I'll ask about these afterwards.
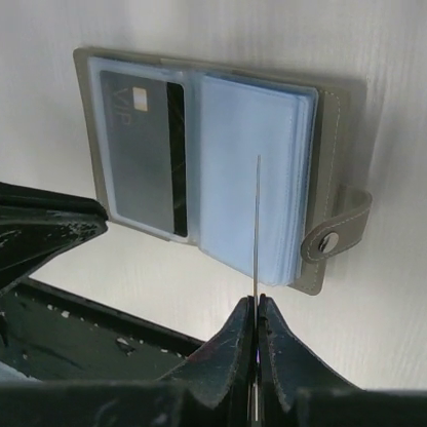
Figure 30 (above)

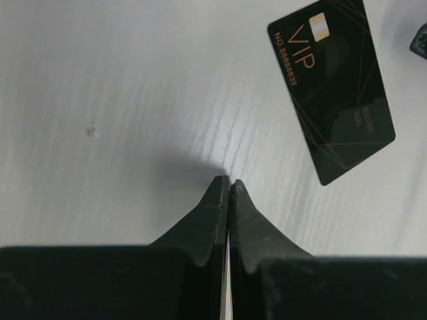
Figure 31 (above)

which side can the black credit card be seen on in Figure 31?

Right.

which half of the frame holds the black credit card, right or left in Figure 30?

Left.

